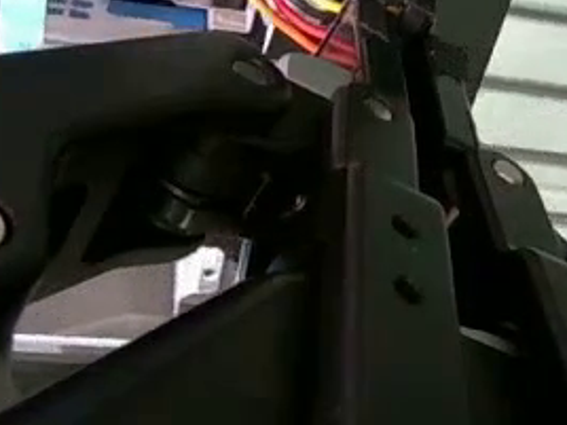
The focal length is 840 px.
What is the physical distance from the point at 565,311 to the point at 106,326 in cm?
17.5

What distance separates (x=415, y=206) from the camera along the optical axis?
0.10m

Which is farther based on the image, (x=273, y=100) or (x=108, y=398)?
(x=273, y=100)

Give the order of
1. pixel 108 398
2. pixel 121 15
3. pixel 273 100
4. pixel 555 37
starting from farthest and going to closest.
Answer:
1. pixel 555 37
2. pixel 121 15
3. pixel 273 100
4. pixel 108 398

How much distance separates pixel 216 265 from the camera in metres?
0.24

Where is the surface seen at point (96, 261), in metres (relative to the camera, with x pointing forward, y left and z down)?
(0.109, 0.024, 0.006)

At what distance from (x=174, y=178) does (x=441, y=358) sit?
0.153ft

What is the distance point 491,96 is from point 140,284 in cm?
21.7

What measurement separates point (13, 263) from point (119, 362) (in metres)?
0.01

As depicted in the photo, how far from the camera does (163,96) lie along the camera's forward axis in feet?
0.33

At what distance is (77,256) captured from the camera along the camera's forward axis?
0.343 feet

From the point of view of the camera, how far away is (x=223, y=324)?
80 millimetres

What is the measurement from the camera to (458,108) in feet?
0.44

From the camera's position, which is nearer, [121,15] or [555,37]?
[121,15]

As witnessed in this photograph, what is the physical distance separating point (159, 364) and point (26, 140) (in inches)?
1.06

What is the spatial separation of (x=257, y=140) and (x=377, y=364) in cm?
4.6

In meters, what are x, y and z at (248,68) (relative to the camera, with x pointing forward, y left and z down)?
(0.113, 0.005, -0.020)

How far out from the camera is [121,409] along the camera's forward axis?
0.223ft

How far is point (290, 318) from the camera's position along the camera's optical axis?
0.09 m

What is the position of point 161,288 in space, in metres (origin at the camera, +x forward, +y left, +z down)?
(0.269, 0.038, 0.023)

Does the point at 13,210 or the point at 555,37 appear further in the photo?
the point at 555,37

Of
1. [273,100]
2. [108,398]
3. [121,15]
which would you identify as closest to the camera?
[108,398]

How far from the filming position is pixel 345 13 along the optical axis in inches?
6.17
